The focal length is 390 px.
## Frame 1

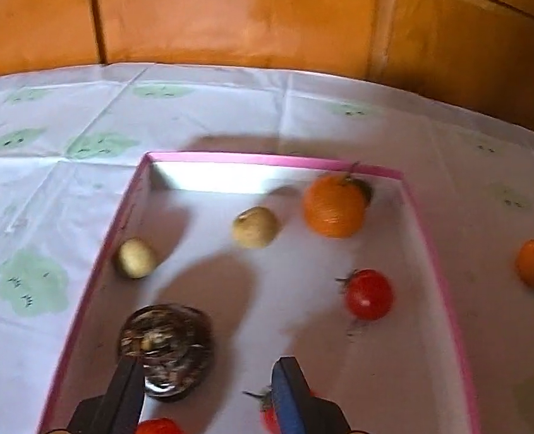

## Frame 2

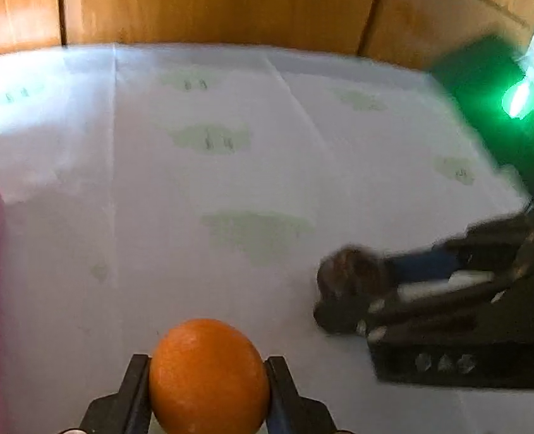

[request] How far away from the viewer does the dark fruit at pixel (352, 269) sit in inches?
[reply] 7.9 inches
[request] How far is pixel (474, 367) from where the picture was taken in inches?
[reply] 3.9 inches
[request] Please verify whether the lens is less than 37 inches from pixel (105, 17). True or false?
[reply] True
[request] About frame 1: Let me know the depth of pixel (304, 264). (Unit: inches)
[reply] 9.3 inches
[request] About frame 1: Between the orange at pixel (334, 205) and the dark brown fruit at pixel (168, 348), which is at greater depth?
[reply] The orange
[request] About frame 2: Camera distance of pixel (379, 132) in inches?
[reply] 14.6 inches
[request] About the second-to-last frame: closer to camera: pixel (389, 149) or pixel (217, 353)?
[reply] Pixel (217, 353)
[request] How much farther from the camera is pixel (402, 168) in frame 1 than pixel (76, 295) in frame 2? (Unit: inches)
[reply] 6.6 inches
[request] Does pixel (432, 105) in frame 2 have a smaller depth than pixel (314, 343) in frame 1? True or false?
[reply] False
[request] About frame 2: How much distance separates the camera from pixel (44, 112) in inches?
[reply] 10.7 inches
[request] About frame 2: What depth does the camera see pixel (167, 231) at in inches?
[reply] 8.5 inches
